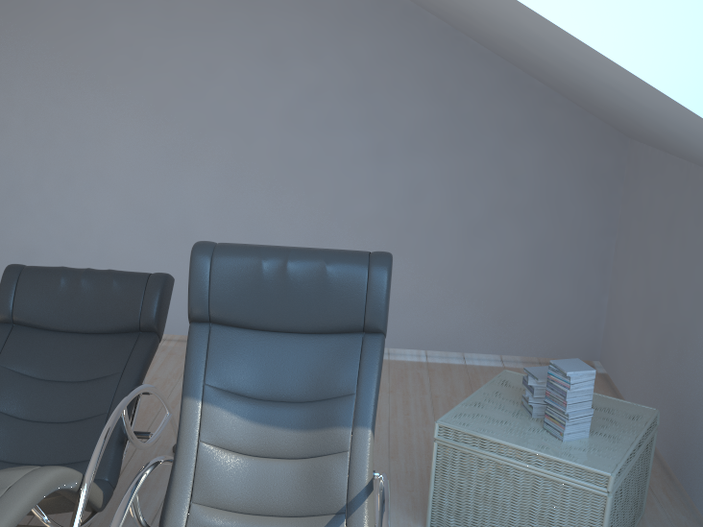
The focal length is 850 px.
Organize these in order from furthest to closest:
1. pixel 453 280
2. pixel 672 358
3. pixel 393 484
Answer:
pixel 453 280 > pixel 672 358 > pixel 393 484

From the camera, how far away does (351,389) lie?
2974mm

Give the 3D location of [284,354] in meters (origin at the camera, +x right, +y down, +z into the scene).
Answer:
(-0.24, 0.33, 3.06)

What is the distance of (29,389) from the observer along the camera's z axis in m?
3.48

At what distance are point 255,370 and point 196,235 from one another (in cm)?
262

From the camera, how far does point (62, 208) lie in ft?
18.0

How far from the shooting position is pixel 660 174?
15.2ft

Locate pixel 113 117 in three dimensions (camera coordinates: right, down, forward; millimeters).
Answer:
(-1488, -913, 5331)

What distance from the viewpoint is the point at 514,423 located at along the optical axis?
3509mm

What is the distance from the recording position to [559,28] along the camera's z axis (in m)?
2.35

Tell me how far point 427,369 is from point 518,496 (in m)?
2.08

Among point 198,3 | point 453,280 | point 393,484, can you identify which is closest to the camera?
point 393,484

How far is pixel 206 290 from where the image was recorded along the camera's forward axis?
305 centimetres

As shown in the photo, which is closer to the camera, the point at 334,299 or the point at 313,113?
the point at 334,299

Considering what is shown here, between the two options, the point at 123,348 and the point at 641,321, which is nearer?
the point at 123,348

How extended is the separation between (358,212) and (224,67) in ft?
4.00

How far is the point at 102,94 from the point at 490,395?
3111 millimetres

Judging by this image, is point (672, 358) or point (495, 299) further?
point (495, 299)

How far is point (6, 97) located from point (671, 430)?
4328 millimetres

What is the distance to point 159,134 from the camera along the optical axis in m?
5.35

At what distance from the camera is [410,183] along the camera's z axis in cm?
536

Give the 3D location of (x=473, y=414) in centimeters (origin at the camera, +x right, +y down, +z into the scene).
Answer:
(52, 64, 359)

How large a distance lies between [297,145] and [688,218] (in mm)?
2355
